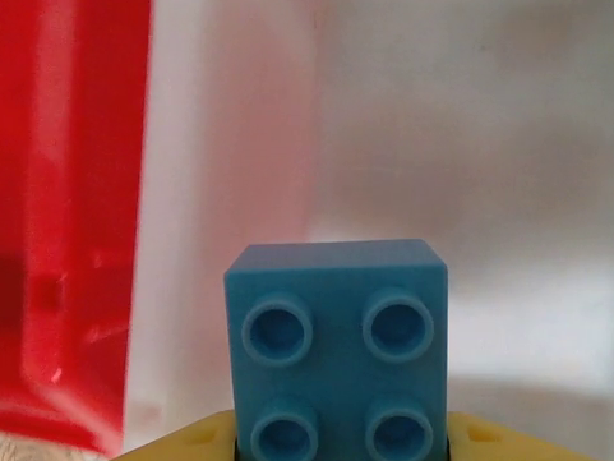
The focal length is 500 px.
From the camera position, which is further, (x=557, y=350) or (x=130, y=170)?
(x=557, y=350)

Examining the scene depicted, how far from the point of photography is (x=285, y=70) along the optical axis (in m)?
0.17

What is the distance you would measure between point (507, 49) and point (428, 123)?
32 millimetres

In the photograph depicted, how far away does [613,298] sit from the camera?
139 millimetres

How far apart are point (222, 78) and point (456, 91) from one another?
7.7 centimetres

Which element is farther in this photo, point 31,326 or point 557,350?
point 557,350

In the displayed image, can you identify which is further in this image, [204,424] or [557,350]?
[557,350]

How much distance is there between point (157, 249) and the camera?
17.6cm

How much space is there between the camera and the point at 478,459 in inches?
2.71

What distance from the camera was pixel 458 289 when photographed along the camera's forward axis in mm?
151

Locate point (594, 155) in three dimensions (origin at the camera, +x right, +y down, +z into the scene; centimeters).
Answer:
(8.4, -2.2, 14.1)

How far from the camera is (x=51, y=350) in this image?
3.72 inches

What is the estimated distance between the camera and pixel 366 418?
68 mm

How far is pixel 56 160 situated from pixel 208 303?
0.09 m

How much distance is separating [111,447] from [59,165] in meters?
0.07

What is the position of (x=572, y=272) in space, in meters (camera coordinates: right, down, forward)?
(0.078, 0.012, 0.142)

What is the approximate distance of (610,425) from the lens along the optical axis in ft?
0.46

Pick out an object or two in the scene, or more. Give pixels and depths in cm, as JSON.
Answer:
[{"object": "light blue brick", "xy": [338, 388], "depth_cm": 6.9}, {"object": "white bin", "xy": [484, 197], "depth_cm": 14.8}]
